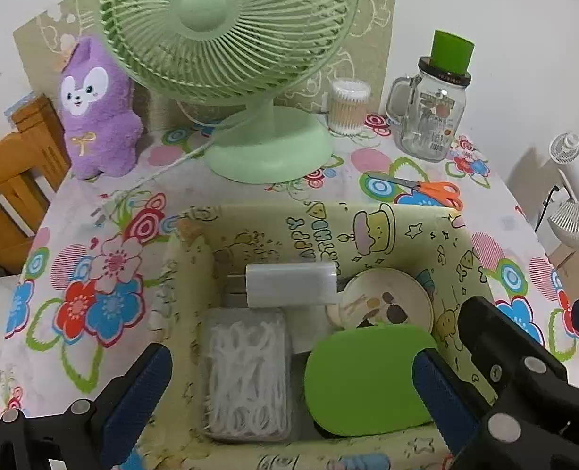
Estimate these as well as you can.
Operator: which one is more distant the round compact at [386, 303] or the flat green case at [369, 381]
Reply in plain English.
Robot: Between the round compact at [386, 303] and the flat green case at [369, 381], the greater distance from the camera belongs to the round compact.
Operator: I want to know how far the purple plush at [98, 108] is from the round compact at [386, 303]. (in centimetres) Reply in plain English.
Robot: A straight line from the purple plush at [98, 108] to the round compact at [386, 303] would be 40.2 cm long.
Operator: Depth comparison between the purple plush at [98, 108] and the green desk fan at [230, 28]: which is farther? Reply in plain English.
Robot: Between the purple plush at [98, 108] and the green desk fan at [230, 28], the object deeper in the scene is the purple plush.
